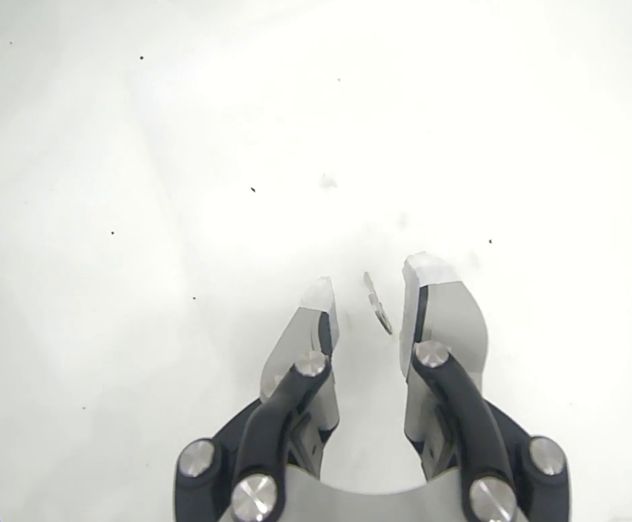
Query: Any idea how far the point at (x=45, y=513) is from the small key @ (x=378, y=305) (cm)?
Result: 19.3 cm.
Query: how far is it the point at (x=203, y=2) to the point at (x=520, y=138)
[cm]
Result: 18.6 cm.
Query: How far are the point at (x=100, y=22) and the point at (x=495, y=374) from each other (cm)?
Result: 28.1 cm.
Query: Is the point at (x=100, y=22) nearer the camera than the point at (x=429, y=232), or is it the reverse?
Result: The point at (x=429, y=232).
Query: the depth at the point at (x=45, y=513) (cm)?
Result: 15.5 cm.
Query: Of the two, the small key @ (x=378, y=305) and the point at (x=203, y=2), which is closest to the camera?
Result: The small key @ (x=378, y=305).
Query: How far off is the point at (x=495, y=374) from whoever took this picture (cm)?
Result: 13.9 cm.
